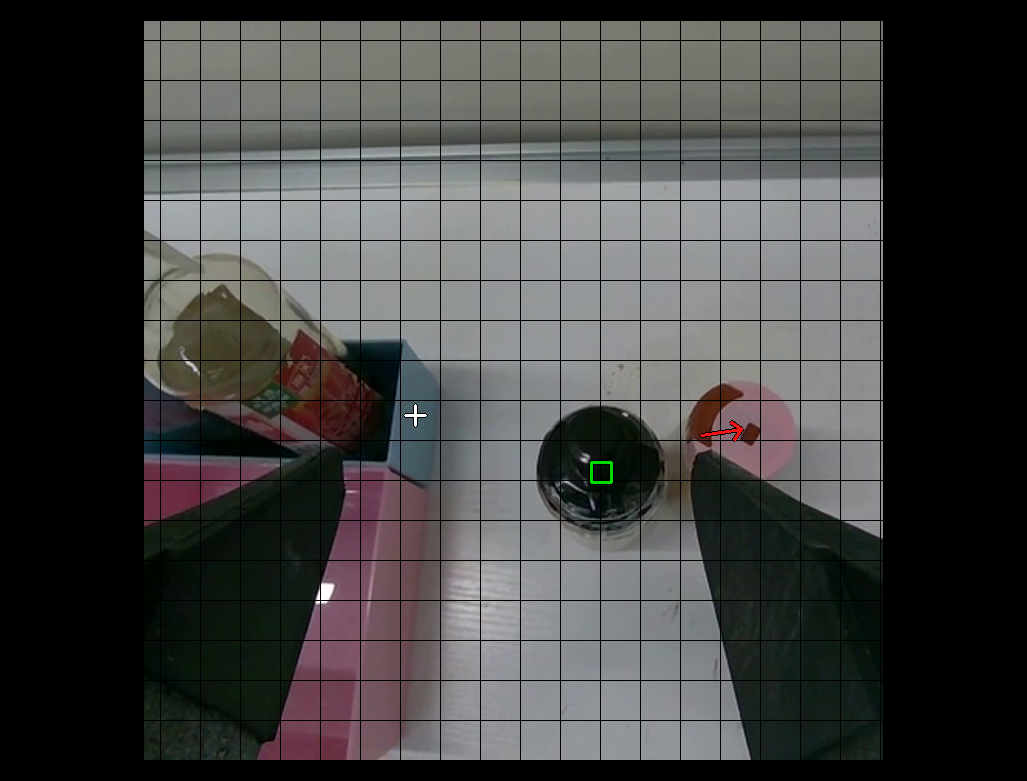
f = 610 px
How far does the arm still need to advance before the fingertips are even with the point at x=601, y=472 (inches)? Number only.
2
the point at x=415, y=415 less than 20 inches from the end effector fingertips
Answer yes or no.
Yes
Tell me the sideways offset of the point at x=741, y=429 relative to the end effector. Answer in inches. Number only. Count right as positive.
4
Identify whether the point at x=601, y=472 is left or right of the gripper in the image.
right
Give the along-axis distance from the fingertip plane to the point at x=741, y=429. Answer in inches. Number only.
3
